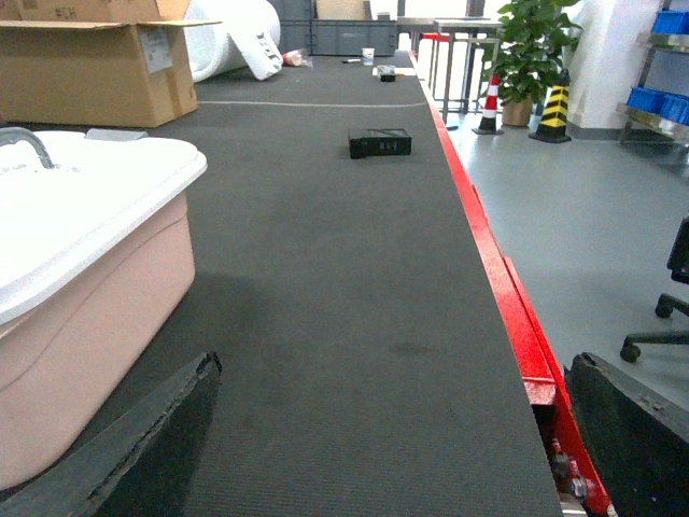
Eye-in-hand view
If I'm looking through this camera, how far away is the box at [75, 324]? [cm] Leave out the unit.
29.7
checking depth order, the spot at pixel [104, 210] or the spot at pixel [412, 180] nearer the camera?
spot at pixel [104, 210]
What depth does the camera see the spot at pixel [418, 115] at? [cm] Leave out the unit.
128.9
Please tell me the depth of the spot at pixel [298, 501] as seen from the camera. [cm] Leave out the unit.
29.0
